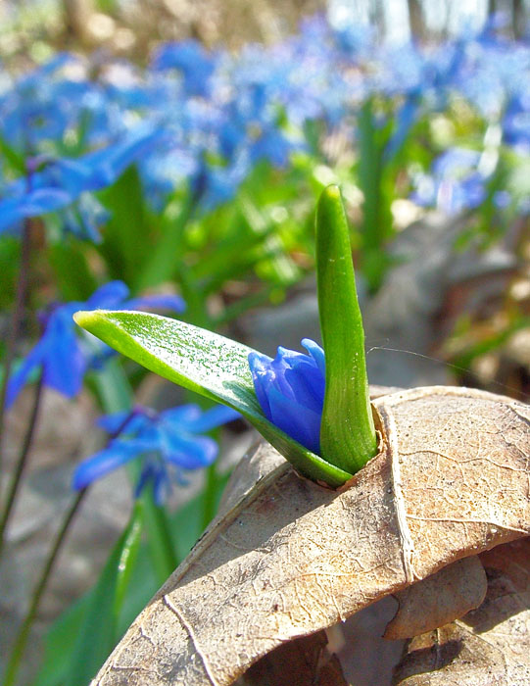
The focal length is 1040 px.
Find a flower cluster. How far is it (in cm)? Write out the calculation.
Location: (156, 444)
Edges: (75, 469), (238, 416)
Size in pixels = sqrt((238 - 75)^2 + (469 - 416)^2) = 171 px
True size: about 2.6 cm
Depth = focal length * true size / size in pixels = 1040 * 2.6 / 171 = 15.8 cm
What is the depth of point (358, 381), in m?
0.085
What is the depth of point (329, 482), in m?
0.090
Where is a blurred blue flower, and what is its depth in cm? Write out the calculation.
Location: (76, 348)
Edges: (6, 397), (174, 295)
Size in pixels = sqrt((174 - 6)^2 + (397 - 295)^2) = 197 px
True size: about 2.9 cm
Depth = focal length * true size / size in pixels = 1040 * 2.9 / 197 = 15.3 cm
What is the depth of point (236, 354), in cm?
9.4
